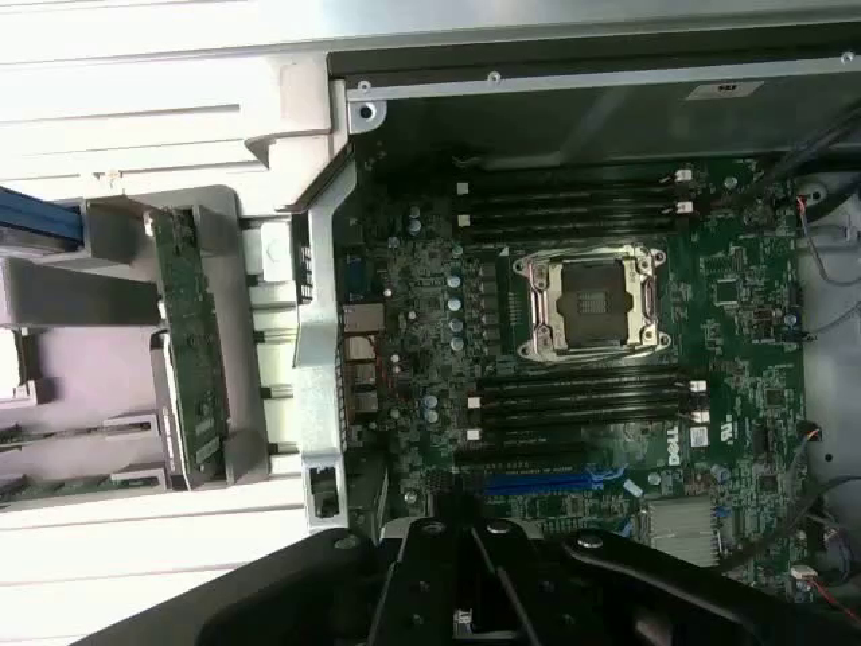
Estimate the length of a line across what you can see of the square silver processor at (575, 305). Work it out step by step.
Actual span ≈ 8.4 cm
Edge pixels: (530, 308), (655, 300)
Span in the image = √((655 − 530)² + (308 − 300)²) = 125 px
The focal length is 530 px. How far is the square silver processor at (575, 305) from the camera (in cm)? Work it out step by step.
Depth = focal length × actual span ÷ span in the image = 530 × 8.4 ÷ 125 = 35.6 cm
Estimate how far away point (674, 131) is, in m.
0.297
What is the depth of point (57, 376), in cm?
36.1
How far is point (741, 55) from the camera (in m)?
0.204
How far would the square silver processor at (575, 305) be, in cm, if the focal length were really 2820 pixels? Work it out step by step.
Depth = focal length × actual span ÷ span in the image = 2820 × 8.4 ÷ 125 = 189.5 cm
